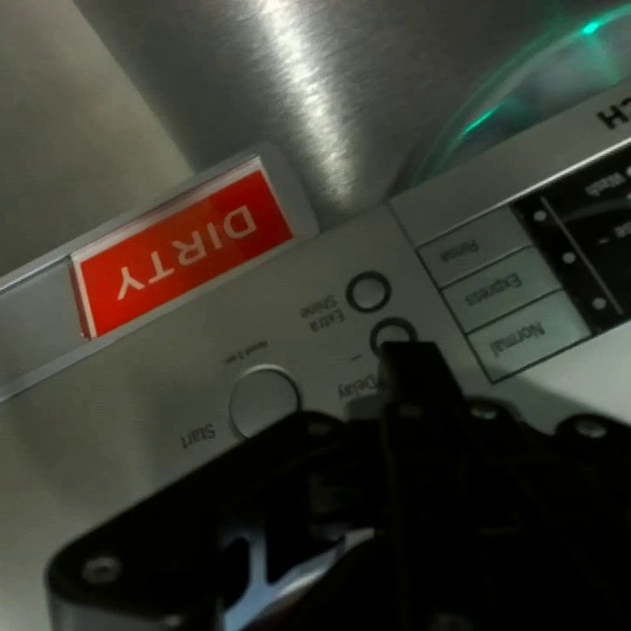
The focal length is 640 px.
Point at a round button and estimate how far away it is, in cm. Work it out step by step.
Position in the image: (264, 393)
Edges: (230, 415), (291, 381)
Apparent span = √((291 - 230)² + (415 - 381)²) = 70 px
True span ≈ 2.0 cm
Depth = focal length × true span / apparent span = 640 × 2.0 / 70 = 18.3 cm
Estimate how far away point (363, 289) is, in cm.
18.8
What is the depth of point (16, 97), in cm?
30.4
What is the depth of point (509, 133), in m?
0.21
